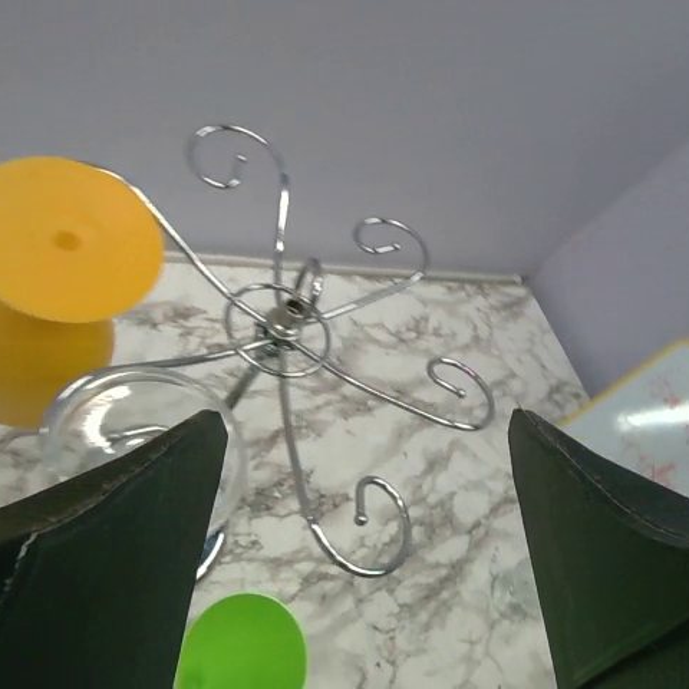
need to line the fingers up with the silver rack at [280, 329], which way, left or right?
left
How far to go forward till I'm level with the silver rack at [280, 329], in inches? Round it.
4
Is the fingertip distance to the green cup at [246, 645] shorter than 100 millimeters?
no
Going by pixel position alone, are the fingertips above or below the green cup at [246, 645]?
above
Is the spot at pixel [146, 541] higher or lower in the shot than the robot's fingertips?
lower
